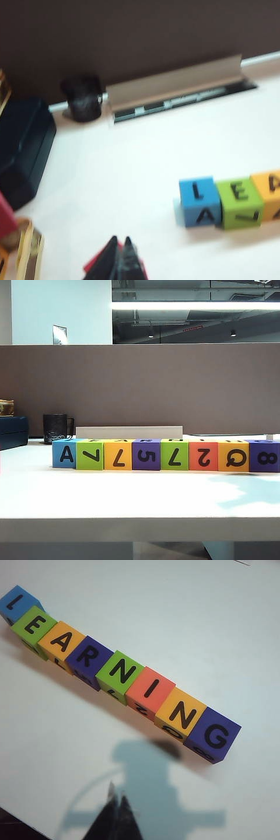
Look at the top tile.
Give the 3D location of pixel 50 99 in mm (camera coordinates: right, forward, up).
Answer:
(-236, 703, 105)

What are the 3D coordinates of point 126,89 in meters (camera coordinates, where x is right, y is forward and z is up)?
(-0.034, 0.690, 0.132)

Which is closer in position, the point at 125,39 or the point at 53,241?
the point at 53,241

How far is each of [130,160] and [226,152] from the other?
0.604 ft

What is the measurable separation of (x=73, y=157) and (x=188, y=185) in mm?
282

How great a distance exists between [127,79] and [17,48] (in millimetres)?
267

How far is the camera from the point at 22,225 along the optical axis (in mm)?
386

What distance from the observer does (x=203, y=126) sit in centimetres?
57.4

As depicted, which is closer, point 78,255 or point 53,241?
point 78,255

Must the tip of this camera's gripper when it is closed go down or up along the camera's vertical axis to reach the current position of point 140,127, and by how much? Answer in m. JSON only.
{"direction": "up", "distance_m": 0.066}

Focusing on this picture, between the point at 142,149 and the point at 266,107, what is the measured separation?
296mm

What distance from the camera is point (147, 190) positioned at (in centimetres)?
45.3

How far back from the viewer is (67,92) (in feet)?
2.08

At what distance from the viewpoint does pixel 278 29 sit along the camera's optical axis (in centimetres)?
70.4

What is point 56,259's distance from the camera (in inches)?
14.92

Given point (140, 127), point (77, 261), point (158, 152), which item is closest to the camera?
point (77, 261)

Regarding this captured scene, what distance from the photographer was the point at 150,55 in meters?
0.68

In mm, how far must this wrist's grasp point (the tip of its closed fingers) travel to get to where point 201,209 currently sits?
275

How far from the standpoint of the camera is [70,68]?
661 mm

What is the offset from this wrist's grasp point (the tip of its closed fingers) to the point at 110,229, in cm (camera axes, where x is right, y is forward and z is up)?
(-3.7, 30.7, -9.8)

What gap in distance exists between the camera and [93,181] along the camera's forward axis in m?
0.49

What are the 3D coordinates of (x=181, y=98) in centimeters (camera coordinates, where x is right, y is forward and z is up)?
(10.7, 68.5, 10.7)

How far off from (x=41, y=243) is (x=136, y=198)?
15.7cm

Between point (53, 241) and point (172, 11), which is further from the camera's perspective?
point (172, 11)

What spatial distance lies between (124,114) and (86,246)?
0.36 m

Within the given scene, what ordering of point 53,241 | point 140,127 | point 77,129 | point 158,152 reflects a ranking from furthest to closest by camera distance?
1. point 77,129
2. point 140,127
3. point 158,152
4. point 53,241

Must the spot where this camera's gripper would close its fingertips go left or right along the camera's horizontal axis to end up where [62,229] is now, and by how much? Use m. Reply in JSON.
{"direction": "left", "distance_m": 0.115}
